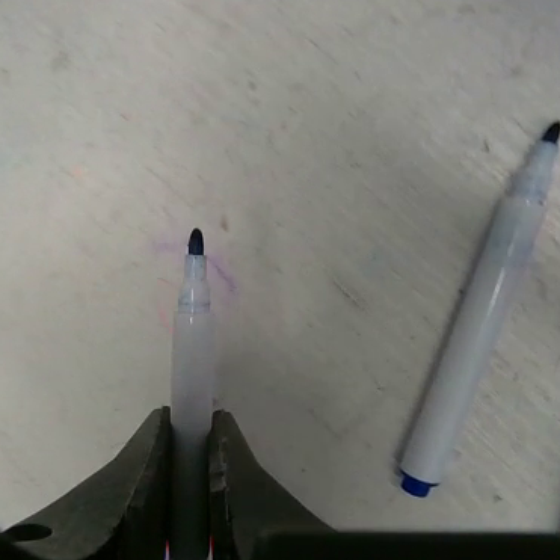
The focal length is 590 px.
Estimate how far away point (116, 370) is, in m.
0.18
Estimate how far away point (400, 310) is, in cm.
14.4
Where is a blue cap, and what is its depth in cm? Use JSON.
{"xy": [414, 486], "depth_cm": 14.7}
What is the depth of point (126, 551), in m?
0.07
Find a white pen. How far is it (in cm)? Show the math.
Location: (500, 267)
Edge pixels: (414, 494), (555, 122)
Span in the image = sqrt((555 - 414)^2 + (494 - 122)^2) = 398 px
Real span: about 8.9 cm
Distance from the camera = focal length * real span / span in the image = 590 * 8.9 / 398 = 13.2 cm
